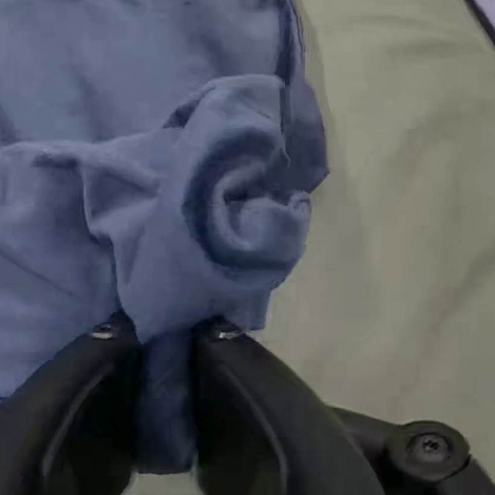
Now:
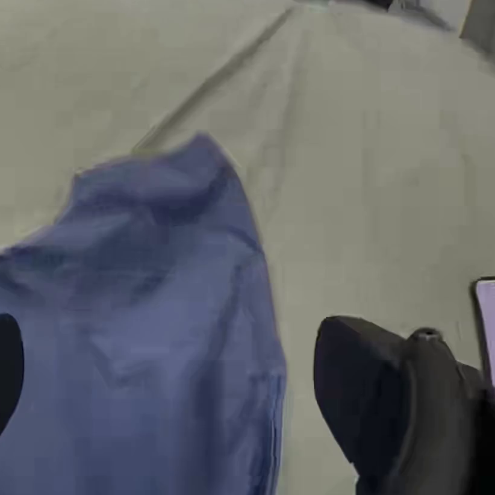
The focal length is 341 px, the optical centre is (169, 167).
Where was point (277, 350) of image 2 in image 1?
out of view
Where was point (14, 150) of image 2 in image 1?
out of view
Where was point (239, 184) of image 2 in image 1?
out of view
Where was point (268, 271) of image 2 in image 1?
out of view
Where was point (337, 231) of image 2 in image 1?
out of view
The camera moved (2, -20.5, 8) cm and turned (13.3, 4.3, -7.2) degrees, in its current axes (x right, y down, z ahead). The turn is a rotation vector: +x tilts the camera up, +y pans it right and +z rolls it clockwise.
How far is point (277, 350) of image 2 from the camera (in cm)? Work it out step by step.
Match in image 1: out of view, so can't triangulate
Estimated depth ≈ 18.3 cm
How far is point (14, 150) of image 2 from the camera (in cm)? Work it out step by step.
Match in image 1: out of view, so can't triangulate
Estimated depth ≈ 30.8 cm
